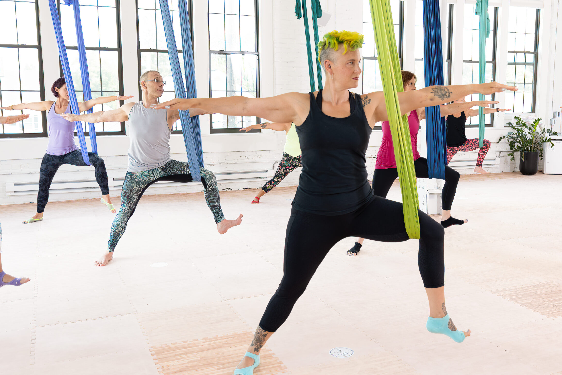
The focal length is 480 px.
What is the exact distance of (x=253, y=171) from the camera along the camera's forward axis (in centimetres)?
766

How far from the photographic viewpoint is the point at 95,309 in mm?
2917

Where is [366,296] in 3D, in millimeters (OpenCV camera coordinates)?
(541, 693, 3054)

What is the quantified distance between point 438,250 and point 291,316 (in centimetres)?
106

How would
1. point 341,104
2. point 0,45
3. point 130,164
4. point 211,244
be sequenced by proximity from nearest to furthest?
point 341,104 → point 130,164 → point 211,244 → point 0,45

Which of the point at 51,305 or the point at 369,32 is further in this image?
the point at 369,32

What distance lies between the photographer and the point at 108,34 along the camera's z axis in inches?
273

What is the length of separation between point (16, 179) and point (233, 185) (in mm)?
3029

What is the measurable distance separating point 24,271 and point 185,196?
346 centimetres

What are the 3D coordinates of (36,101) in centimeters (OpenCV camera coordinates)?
(-335, -118, 657)

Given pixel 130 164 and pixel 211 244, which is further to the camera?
pixel 211 244

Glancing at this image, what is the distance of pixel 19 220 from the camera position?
5.52 m

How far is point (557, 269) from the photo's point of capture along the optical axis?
357cm

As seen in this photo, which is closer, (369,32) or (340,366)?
(340,366)

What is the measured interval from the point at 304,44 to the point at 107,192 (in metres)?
3.98

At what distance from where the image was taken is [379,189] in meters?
3.85

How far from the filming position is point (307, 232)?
197 centimetres

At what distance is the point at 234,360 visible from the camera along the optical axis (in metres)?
2.26

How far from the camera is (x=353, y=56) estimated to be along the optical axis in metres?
2.00

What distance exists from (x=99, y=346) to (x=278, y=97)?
1.53 metres

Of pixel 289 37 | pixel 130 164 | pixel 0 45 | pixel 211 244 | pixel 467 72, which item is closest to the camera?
pixel 130 164

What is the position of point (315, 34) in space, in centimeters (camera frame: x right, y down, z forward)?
(33, -146, 454)

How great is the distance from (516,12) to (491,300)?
8435mm
